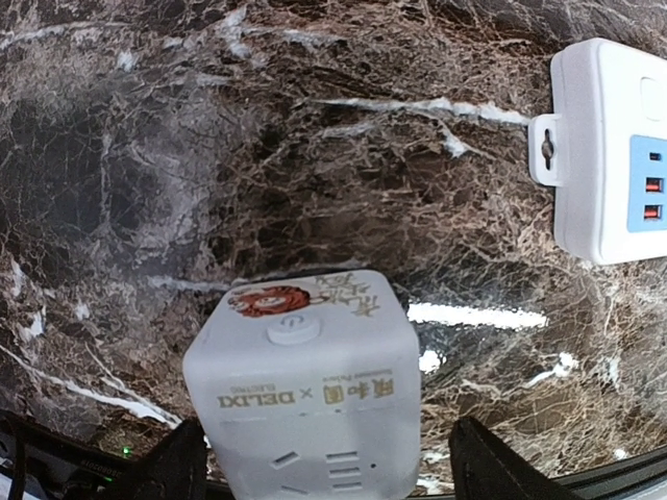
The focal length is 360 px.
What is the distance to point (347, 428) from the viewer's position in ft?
0.248

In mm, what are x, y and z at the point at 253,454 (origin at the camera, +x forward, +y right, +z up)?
(78, -18, -50)

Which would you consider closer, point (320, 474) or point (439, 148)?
point (320, 474)

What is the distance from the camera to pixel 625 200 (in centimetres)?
9.0

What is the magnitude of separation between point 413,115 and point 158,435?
180 mm

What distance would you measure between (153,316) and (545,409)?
19.0cm

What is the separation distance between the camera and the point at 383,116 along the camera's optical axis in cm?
11.4

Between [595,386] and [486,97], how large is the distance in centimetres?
15.9

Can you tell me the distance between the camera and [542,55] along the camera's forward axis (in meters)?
0.106

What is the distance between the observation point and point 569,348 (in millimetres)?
138

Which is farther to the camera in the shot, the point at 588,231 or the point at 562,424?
the point at 562,424

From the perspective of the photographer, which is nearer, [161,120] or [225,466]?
[225,466]

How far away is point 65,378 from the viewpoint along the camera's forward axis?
14.0 centimetres

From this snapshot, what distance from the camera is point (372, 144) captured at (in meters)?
0.116

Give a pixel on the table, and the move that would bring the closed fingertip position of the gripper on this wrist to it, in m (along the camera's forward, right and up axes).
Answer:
(208, 156), offset (0.024, -0.042, 0.087)

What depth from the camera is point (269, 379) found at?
0.239 ft

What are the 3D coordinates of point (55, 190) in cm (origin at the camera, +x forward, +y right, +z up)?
(11.8, -11.1, 2.5)

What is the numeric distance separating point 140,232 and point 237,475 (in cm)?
9.1
